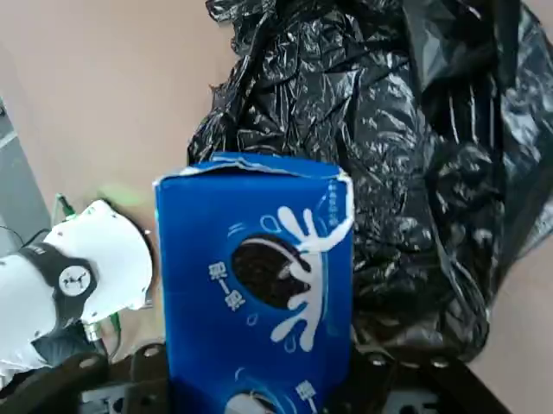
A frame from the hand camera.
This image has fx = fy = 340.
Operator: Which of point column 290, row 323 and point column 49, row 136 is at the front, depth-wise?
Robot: Point column 290, row 323
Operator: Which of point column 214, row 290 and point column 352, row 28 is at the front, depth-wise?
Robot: Point column 214, row 290
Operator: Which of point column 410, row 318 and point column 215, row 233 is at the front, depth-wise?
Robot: Point column 215, row 233
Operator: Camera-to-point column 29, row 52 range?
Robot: About 53.6 cm
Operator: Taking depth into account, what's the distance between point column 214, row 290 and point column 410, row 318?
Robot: About 27.3 cm
